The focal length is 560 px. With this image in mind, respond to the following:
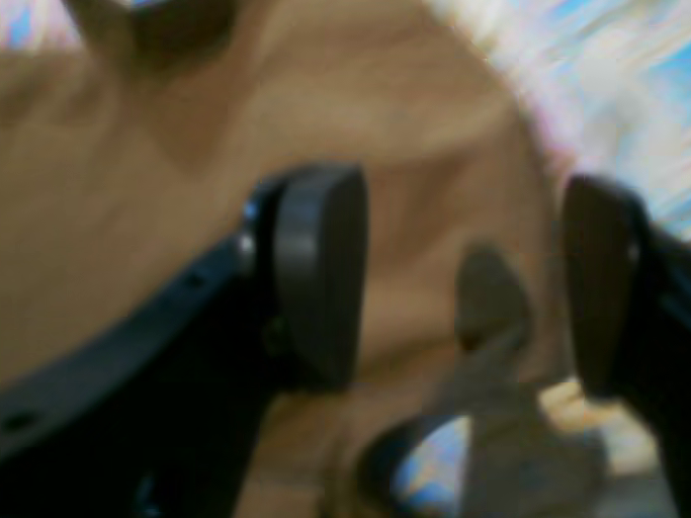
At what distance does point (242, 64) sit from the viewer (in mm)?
237

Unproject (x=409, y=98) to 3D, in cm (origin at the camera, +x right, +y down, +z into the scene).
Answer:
(2.4, -6.0, 20.5)

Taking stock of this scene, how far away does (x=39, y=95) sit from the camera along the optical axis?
0.275 meters

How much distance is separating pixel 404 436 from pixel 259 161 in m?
0.120

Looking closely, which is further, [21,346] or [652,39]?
[21,346]

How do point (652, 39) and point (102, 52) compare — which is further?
point (102, 52)

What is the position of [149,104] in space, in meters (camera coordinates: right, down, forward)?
(-0.081, -0.066, 0.253)

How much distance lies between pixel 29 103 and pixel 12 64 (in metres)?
0.023

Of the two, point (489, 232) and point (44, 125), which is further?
point (44, 125)

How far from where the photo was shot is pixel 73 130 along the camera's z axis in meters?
0.268

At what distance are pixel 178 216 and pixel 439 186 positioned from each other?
11.1 cm

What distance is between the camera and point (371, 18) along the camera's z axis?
0.215 meters

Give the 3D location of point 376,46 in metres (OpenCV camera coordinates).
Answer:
(0.013, -0.083, 0.213)

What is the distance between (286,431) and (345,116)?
11.6cm

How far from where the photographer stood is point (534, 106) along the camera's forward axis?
185 millimetres

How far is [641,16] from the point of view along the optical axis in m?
0.172

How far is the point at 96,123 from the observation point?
0.264m

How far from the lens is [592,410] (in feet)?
0.554

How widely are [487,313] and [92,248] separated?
6.73 inches

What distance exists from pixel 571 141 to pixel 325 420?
128 millimetres

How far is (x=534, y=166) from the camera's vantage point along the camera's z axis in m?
0.183
